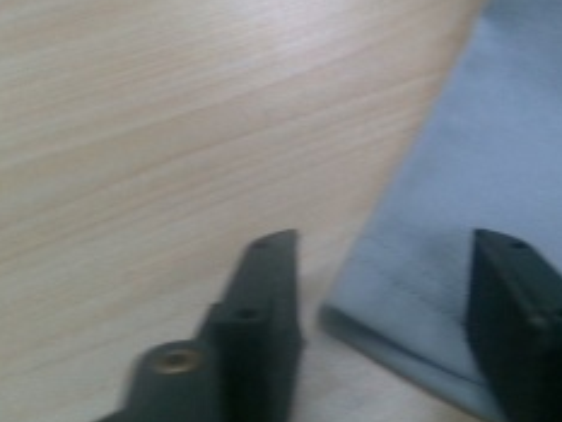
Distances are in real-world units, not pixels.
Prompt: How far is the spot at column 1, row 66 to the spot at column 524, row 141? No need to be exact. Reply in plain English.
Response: Close to 6 inches.

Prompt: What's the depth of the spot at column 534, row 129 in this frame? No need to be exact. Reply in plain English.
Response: It's 5 inches away.

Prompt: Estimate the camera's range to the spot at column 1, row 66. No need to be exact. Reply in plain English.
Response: I'd estimate 6 inches.

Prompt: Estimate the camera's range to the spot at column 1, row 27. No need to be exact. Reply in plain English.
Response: Maybe 6 inches.

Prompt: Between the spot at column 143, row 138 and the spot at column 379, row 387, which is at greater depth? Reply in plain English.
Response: The farther one is the spot at column 143, row 138.

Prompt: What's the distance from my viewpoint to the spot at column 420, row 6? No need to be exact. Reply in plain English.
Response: The camera is 6 inches from the spot at column 420, row 6.

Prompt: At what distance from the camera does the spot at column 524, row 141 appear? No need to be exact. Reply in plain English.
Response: About 5 inches.

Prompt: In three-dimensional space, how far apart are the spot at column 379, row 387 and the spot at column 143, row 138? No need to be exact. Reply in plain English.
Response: Estimated: 3 inches.

